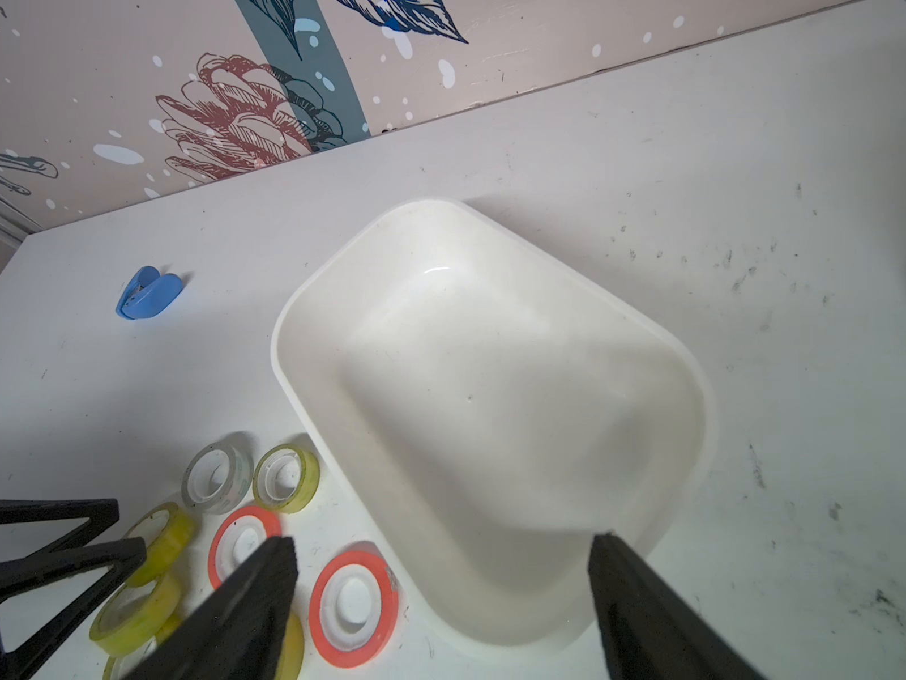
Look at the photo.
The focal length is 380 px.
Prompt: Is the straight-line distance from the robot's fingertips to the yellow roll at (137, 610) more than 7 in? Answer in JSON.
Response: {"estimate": true}

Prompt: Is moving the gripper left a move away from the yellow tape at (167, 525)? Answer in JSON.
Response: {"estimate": false}

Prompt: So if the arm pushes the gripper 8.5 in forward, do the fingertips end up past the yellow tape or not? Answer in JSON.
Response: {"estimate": true}

